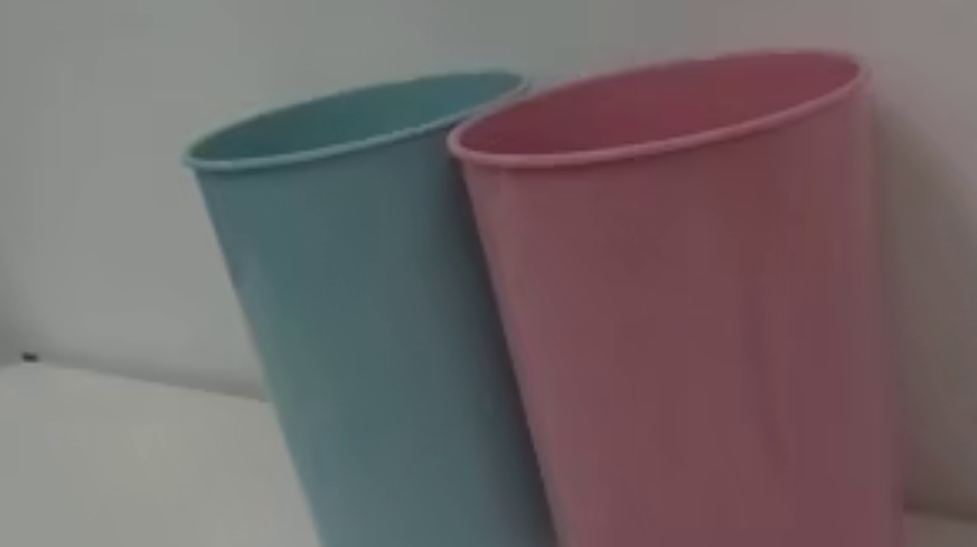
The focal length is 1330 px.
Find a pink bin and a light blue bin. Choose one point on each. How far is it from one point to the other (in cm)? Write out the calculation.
Pink bin: pixel (693, 313), depth: about 47.2 cm
Light blue bin: pixel (364, 283), depth: about 56.8 cm
Gap in the image plane: about 13.7 cm
Depth gap = 56.8 - 47.2 = 9.6 cm
Distance = sqrt(gap in the image plane^2 + depth gap^2) = sqrt(13.7^2 + 9.6^2) = 16.7 cm
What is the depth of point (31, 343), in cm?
111.8
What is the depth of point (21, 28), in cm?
92.2
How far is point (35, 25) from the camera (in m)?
0.913
